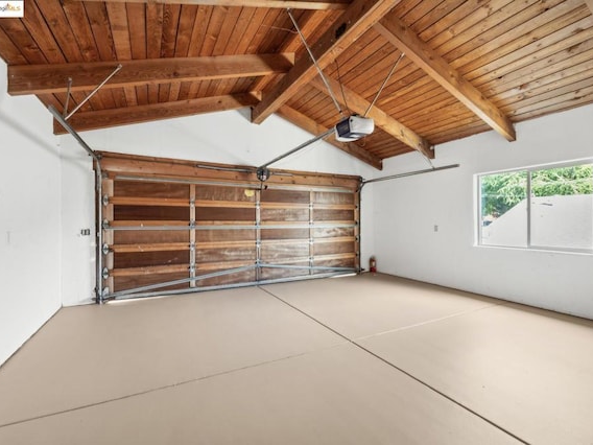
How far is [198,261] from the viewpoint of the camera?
506 cm

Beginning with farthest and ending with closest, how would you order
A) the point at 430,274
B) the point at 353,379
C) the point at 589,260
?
the point at 430,274, the point at 589,260, the point at 353,379

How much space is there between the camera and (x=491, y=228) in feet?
15.2

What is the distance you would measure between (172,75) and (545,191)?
16.6 ft

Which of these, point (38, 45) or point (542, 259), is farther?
point (542, 259)

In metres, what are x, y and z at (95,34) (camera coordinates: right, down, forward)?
(-1.76, -1.64, 2.60)

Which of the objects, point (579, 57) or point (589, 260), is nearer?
point (579, 57)

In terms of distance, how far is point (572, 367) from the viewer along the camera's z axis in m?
2.32

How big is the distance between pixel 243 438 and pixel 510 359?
7.59ft

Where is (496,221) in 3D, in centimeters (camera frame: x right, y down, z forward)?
(322, -1, 456)

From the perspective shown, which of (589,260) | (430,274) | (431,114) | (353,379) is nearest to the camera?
(353,379)

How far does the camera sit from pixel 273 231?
18.7 ft

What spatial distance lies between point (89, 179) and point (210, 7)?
10.2 ft

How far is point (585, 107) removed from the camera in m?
3.46

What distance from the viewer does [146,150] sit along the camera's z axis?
15.2 ft

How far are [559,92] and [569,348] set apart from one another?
2915 millimetres

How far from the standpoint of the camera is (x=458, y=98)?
12.1 ft

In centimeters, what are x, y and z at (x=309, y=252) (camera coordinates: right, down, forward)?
(28, 63, 607)

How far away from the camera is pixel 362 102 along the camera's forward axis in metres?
4.62

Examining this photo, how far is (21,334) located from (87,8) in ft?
9.62

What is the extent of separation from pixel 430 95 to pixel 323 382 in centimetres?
405

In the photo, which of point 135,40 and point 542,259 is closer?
point 135,40

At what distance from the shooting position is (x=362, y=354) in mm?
2602
